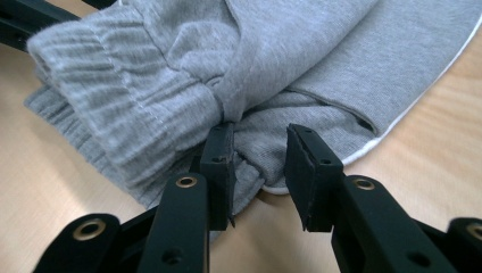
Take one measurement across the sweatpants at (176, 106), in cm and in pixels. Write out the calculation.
Physical span ~ 17.6 cm
Edges: (28, 106), (410, 106)
Span in the image = 410 - 28 = 382 px
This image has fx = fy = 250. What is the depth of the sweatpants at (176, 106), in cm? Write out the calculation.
Distance from the camera = focal length * physical span / span in the image = 250 * 17.6 / 382 = 11.5 cm
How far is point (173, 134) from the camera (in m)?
0.091
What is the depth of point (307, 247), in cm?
11.4
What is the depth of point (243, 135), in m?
0.113
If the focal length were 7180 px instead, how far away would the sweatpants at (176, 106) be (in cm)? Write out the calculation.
Distance from the camera = focal length * physical span / span in the image = 7180 * 17.6 / 382 = 330.8 cm
